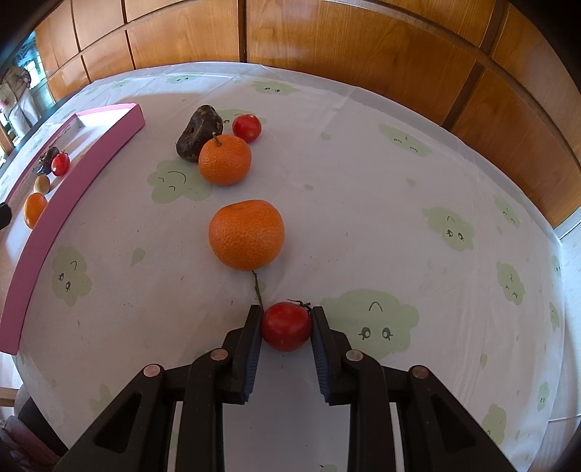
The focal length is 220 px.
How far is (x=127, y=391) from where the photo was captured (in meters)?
0.05

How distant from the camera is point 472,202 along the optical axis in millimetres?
183

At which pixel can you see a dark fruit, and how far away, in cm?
(199, 132), 14.5 cm

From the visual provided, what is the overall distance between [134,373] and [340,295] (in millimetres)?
137

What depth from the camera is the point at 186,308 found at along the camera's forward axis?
0.12 metres

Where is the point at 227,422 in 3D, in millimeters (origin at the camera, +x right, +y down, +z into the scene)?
(-32, 93, 94)

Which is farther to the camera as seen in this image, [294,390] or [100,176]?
[100,176]

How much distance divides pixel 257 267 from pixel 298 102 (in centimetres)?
21.6

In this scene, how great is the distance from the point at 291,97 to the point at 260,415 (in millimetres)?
311

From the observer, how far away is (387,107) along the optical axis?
242mm

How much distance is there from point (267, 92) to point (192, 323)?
276mm

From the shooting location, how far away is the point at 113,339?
0.341 ft

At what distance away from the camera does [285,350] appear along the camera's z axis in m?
0.11

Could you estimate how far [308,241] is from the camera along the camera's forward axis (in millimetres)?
146

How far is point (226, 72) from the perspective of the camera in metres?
0.26

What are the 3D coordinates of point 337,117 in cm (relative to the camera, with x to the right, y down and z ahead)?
(5.8, -15.3, 21.4)

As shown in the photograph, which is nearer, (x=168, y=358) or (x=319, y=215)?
(x=168, y=358)

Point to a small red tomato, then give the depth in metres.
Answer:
[286, 325], 0.103 metres

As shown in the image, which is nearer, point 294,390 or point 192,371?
point 192,371
